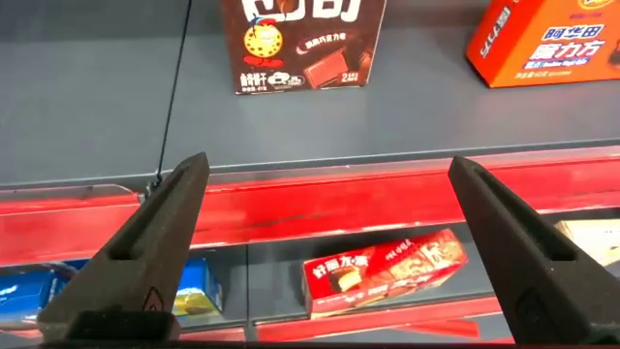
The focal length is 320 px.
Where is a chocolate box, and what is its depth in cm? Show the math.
Location: (302, 42)
Endpoints: (228, 47), (375, 47)
Size in pixels = 375 - 228 = 147 px
True size ≈ 8.8 cm
Distance = focal length · true size / size in pixels = 320 · 8.8 / 147 = 19.2 cm
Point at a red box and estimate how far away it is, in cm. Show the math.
Location: (352, 279)
Endpoints: (305, 291), (464, 251)
Size in pixels = √((464 - 305)² + (291 - 251)²) = 164 px
True size ≈ 24.7 cm
Distance = focal length · true size / size in pixels = 320 · 24.7 / 164 = 48.2 cm
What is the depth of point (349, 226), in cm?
20.1
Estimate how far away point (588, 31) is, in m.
0.194
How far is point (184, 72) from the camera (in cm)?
22.6
